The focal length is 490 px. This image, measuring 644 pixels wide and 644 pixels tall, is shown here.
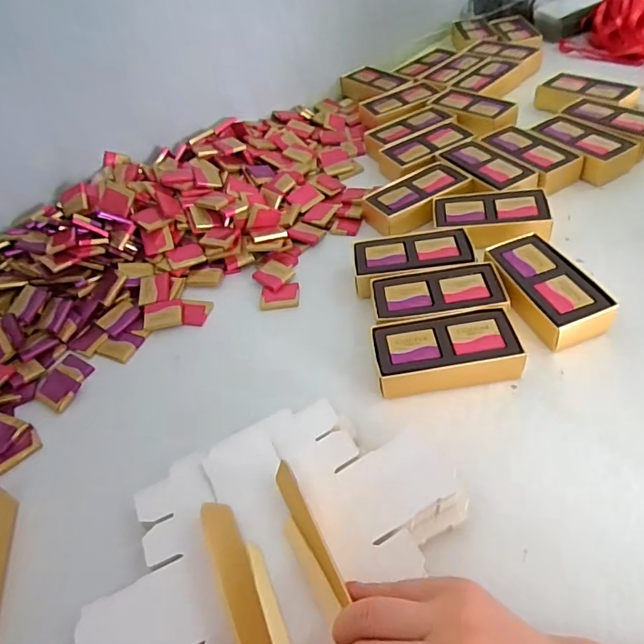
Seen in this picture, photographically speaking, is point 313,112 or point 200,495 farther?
point 313,112

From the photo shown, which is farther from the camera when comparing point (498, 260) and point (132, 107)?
point (132, 107)

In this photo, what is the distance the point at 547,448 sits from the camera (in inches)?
14.09

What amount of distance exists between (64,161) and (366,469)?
60.1cm

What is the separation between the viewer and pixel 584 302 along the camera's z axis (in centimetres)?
40.2

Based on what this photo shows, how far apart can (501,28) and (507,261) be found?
619 millimetres

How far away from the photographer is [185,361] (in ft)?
1.553

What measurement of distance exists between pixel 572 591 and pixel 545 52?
793 millimetres

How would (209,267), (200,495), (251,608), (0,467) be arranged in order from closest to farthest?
(251,608), (200,495), (0,467), (209,267)

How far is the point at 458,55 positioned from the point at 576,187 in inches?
14.76

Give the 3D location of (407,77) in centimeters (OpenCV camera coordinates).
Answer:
(13.6, -38.7, 77.4)

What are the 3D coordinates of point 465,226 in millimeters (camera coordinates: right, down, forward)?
(146, -96, 495)

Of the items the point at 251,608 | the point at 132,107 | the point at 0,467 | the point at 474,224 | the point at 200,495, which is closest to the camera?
the point at 251,608

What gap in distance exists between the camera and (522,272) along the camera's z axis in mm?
435

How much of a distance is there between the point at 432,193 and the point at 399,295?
0.539ft

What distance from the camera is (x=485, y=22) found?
0.883 m

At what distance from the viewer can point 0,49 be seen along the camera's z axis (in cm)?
57.0

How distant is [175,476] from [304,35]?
756 mm

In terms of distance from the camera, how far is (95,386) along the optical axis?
46.1cm

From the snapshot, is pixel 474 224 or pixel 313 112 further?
pixel 313 112

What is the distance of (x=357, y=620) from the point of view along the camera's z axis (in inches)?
9.49

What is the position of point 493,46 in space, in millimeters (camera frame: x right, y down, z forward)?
(275, -442, 784)

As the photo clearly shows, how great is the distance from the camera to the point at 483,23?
0.877 meters
